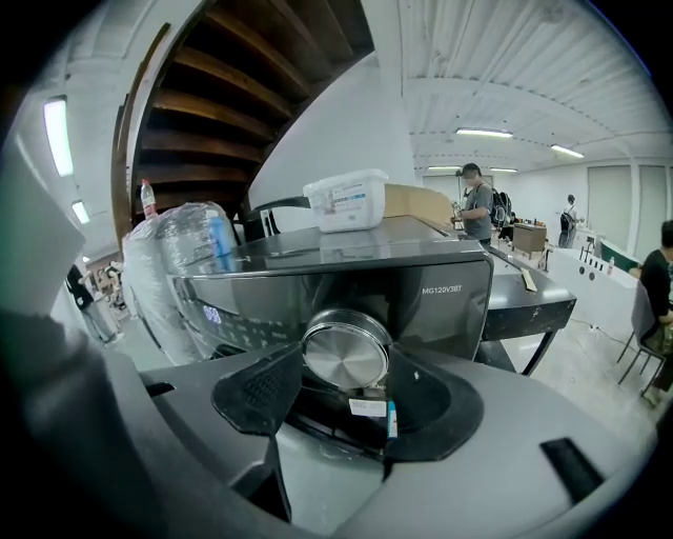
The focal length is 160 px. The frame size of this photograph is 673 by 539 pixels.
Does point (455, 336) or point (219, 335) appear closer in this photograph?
point (455, 336)

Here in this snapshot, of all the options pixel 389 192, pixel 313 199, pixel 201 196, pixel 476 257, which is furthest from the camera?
pixel 201 196

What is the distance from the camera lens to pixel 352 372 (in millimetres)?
95

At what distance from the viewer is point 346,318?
0.309ft

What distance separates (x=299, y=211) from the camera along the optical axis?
1106 millimetres

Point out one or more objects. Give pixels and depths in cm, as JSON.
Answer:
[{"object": "round silver dial", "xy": [344, 356], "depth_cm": 9.3}]

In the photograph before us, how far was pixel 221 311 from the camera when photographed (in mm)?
127

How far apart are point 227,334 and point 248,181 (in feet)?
6.56

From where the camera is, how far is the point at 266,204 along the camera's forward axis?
111.9 centimetres

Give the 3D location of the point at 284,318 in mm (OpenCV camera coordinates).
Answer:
(-43, 37, 110)

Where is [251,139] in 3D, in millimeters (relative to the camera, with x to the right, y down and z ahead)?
(-860, -1222, 1134)

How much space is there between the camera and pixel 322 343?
94 millimetres

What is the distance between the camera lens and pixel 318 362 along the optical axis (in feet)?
0.32

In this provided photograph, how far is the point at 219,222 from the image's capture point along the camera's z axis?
12.32 inches

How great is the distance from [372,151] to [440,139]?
327.2cm

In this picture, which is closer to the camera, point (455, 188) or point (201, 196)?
point (201, 196)

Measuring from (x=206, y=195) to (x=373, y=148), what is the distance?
173.5 centimetres

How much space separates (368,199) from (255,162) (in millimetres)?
1775
